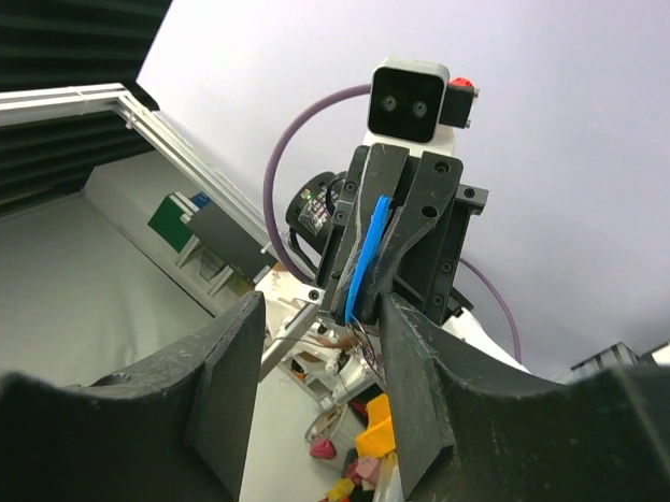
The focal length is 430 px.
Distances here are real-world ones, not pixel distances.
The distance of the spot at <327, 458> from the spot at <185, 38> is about 266.9 centimetres.
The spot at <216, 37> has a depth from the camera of 66.1 centimetres.
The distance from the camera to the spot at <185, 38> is 67.8 centimetres.
